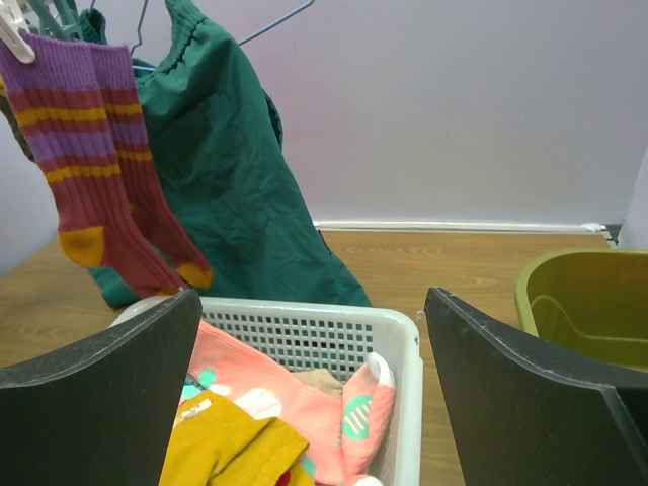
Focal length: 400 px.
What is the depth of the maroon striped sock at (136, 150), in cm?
43.2
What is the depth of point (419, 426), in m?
0.307
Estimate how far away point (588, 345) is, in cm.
39.7
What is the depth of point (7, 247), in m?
0.831
